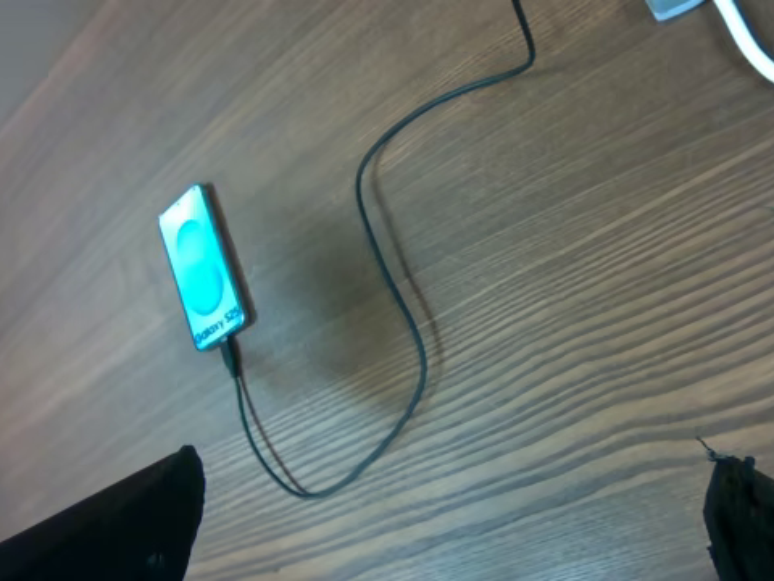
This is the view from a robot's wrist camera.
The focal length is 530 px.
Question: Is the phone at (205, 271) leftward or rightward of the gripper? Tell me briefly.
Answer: Looks like left.

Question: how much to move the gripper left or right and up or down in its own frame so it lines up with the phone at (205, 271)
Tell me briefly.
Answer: Shift 23.1cm left and 11.2cm down.

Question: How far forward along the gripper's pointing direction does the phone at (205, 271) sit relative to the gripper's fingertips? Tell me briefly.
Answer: Something like 36.6cm.

